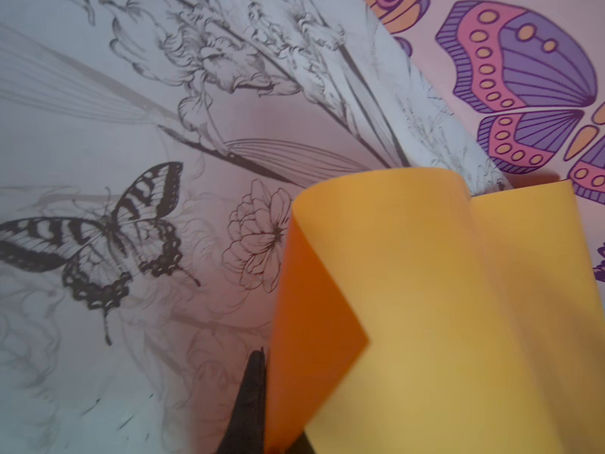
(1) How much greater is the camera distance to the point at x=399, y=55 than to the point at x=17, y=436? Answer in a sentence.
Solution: With the point at x=17, y=436 set to zero depth, the point at x=399, y=55 sits at 197 mm.
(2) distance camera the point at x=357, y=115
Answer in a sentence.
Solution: The distance between the lens and the point at x=357, y=115 is 225 mm.
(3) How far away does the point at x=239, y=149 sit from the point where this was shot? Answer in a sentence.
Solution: From the viewpoint of this photo, the point at x=239, y=149 is 157 mm away.
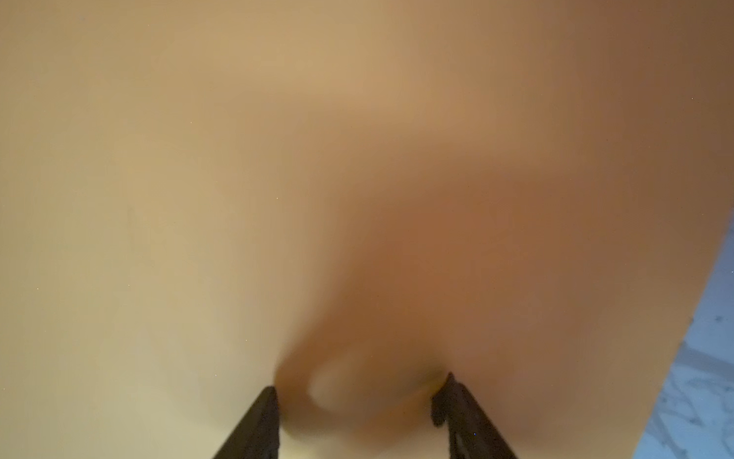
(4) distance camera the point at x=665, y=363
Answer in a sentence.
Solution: The distance between the lens and the point at x=665, y=363 is 97 mm.
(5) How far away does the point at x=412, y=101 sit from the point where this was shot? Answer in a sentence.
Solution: From the viewpoint of this photo, the point at x=412, y=101 is 79 mm away.
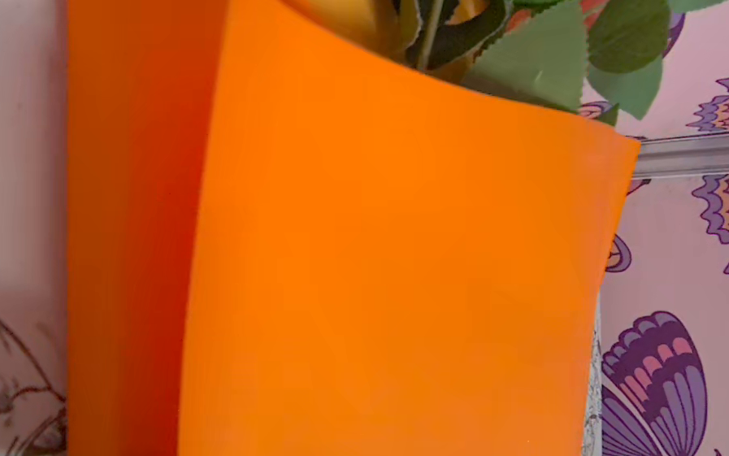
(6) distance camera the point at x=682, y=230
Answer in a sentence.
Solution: The distance between the lens and the point at x=682, y=230 is 800 mm.
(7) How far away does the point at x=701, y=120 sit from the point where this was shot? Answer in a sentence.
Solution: From the viewpoint of this photo, the point at x=701, y=120 is 749 mm away.
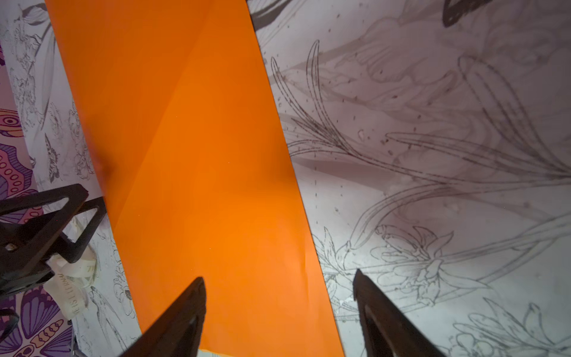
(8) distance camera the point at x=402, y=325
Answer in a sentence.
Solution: The distance between the lens and the point at x=402, y=325 is 65 mm.
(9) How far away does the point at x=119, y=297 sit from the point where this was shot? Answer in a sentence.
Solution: From the viewpoint of this photo, the point at x=119, y=297 is 312 mm away.
